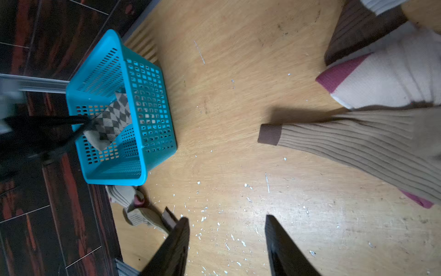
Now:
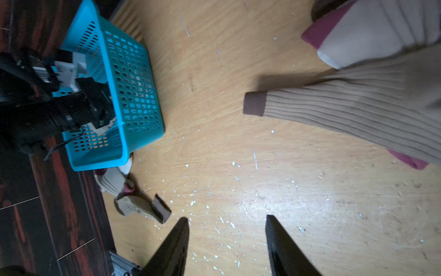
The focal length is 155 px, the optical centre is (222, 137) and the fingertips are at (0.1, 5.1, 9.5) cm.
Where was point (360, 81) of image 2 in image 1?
[371, 124]
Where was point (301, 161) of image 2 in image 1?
[312, 188]
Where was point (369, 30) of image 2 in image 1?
[379, 82]
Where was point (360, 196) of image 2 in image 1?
[369, 226]
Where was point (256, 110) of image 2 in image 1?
[270, 140]
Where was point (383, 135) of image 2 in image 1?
[392, 175]
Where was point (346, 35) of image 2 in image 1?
[358, 83]
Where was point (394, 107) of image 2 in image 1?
[403, 152]
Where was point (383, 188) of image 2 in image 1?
[391, 221]
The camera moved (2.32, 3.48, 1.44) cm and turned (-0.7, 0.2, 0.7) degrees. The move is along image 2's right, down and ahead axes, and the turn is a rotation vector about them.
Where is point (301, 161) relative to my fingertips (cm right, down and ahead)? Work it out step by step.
Same point in image 1: (312, 188)
Lens distortion: small, but non-square pixels can throw off triangulation
Depth by eye: about 21.0 cm
Right of the camera: about 10.7 cm
Down from the camera: about 3.1 cm
From the fingertips = (right, down, depth) - fingertips = (10.7, 3.1, 21.0) - (0.1, 5.1, 9.5) = (10.6, -2.0, 11.5) cm
Between the fingers? no
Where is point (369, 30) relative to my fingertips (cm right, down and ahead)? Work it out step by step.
Same point in image 1: (379, 82)
Lens distortion: small
Corrected for the turn = (379, 82) rotated by (0.7, -0.2, -0.7) degrees = (378, 78)
Disparity in y = 78 - 30 = 48 px
Pixels from centre = 78 - 137 = -59 px
Depth = (focal length * move down - pixels from centre * move ahead) / disparity = (155 * 3.48 - (-59) * 1.44) / 48 = (539.4 - (-84.96)) / 48 = 624.36 / 48 = 13.0 cm
Right of the camera: about 12.5 cm
Down from the camera: about -8.4 cm
From the fingertips = (right, down, depth) - fingertips = (12.5, -8.4, 13.0) - (0.1, 5.1, 9.5) = (12.4, -13.5, 3.5) cm
Between the fingers? no
